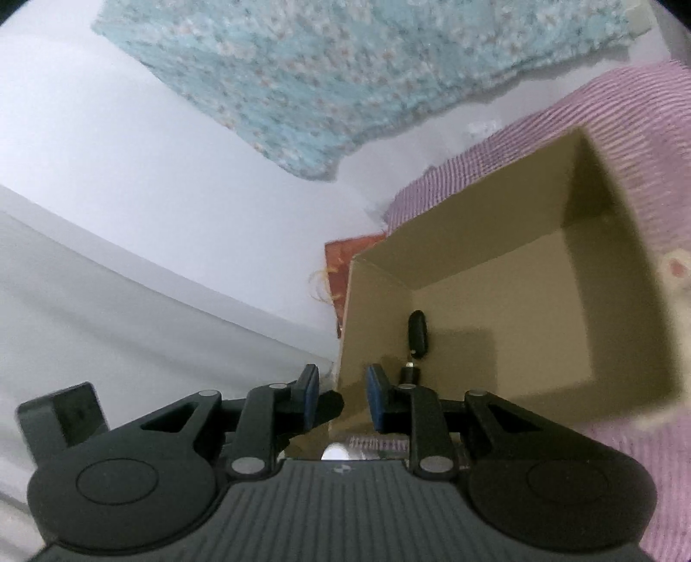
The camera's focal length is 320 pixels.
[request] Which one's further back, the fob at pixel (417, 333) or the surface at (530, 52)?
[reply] the surface at (530, 52)
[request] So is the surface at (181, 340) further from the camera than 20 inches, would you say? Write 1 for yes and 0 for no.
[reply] 1
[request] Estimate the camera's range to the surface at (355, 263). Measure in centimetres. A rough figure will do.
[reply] ~38 centimetres
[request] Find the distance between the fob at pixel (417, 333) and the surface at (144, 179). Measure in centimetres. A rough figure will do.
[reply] ~87 centimetres
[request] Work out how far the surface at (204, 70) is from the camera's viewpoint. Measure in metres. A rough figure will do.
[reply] ~0.73 metres
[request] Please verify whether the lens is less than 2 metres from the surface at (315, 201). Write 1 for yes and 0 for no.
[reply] 1
